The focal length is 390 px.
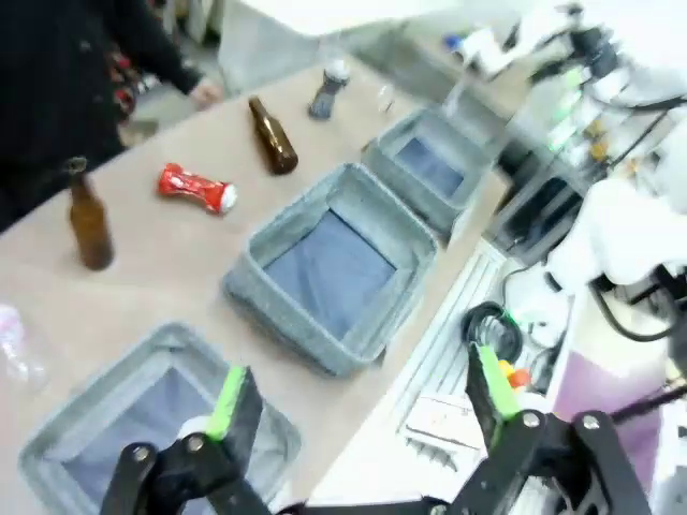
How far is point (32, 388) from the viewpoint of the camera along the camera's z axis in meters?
0.360

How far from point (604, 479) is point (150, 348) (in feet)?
1.522

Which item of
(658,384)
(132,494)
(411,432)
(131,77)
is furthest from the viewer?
(131,77)

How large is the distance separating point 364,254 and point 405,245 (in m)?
0.072

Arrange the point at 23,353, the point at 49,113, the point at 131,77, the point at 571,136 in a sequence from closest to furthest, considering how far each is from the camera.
the point at 23,353 < the point at 49,113 < the point at 131,77 < the point at 571,136

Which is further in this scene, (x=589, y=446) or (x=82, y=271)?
(x=82, y=271)

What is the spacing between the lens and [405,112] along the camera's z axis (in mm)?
974

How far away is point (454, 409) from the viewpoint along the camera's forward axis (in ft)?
2.163

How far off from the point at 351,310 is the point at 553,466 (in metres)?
0.513

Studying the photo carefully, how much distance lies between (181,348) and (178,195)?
27.0 cm

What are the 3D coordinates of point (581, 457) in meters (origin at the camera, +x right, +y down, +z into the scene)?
(0.063, 0.052, 0.081)

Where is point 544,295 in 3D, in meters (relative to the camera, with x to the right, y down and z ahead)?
(0.469, 0.076, 0.829)

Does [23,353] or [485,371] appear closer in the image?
[485,371]

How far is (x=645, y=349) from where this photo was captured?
86.9 centimetres

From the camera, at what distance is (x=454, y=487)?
2.100ft

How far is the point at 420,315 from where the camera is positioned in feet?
2.127

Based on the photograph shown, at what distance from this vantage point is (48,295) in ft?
1.410

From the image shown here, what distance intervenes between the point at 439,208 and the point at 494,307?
308 millimetres

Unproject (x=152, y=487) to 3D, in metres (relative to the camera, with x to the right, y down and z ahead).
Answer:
(-0.050, 0.059, 0.082)

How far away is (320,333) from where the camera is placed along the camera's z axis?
454 mm

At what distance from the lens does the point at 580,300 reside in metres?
0.952

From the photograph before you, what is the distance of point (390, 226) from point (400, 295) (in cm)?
12.5

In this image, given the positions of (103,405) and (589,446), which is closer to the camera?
(589,446)
